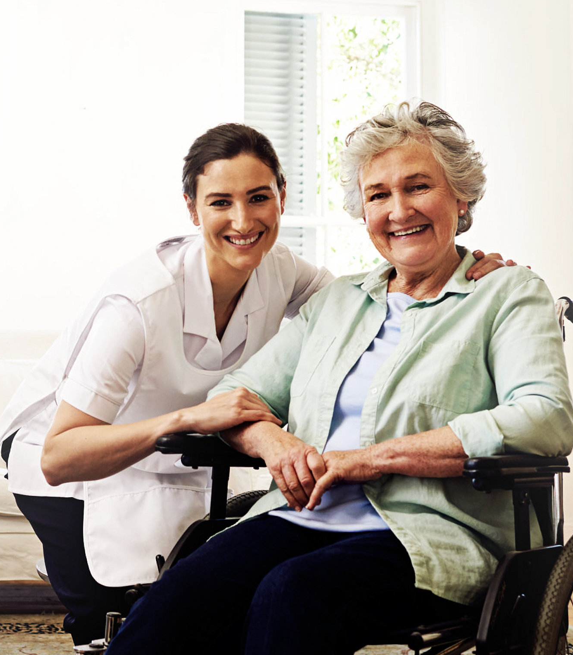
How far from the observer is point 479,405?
1.34 metres

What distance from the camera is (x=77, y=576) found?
64.3 inches

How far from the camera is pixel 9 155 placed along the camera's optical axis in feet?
11.4

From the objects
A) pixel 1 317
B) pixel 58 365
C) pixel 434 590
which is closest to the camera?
pixel 434 590

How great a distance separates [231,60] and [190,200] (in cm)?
207

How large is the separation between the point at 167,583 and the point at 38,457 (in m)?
0.67

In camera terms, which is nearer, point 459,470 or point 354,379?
point 459,470

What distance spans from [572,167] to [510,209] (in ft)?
1.15

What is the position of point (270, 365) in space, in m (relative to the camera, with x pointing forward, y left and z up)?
(1.59, 0.03, -0.08)

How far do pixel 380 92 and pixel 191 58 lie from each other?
956 millimetres

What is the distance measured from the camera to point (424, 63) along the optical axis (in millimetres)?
3712

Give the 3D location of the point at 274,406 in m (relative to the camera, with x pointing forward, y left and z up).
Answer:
(1.59, 0.03, -0.17)

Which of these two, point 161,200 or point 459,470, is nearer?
point 459,470

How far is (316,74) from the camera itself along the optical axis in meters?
3.67

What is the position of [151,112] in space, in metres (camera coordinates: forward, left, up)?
(3.53, 0.64, 1.03)

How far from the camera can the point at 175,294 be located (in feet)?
5.27

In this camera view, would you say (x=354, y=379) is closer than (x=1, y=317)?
Yes

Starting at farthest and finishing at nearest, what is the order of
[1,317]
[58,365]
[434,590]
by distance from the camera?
1. [1,317]
2. [58,365]
3. [434,590]

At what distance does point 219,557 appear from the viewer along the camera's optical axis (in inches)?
49.7

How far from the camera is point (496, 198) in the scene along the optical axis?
11.6ft

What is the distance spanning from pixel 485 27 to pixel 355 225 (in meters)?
1.13

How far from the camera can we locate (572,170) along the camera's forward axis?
350 cm

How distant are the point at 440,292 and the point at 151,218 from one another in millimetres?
2291
